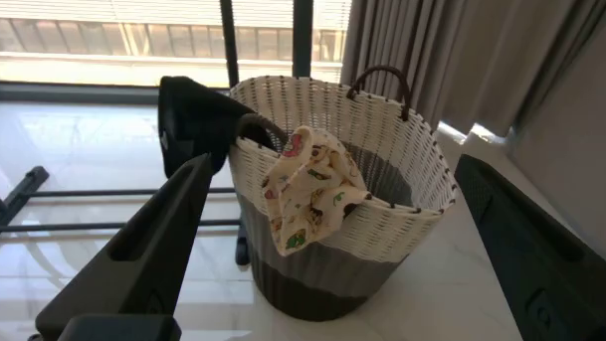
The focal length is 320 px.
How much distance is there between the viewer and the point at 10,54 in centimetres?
129.0

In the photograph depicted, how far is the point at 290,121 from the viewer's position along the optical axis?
2.501 ft

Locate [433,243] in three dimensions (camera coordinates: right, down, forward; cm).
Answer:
(36.7, 20.4, 89.8)

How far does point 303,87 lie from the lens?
29.02 inches

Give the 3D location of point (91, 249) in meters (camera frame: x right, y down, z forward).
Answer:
(-0.498, 0.185, 0.756)

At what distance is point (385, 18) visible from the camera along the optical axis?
1204mm

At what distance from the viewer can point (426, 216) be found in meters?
0.421

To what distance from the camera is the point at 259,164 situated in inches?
18.15

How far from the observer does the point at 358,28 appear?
122.4 cm

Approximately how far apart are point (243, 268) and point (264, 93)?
412 millimetres

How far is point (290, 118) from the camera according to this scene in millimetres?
761

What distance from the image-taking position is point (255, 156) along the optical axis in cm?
45.8

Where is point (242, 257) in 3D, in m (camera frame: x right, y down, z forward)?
(-0.147, 0.212, 0.781)
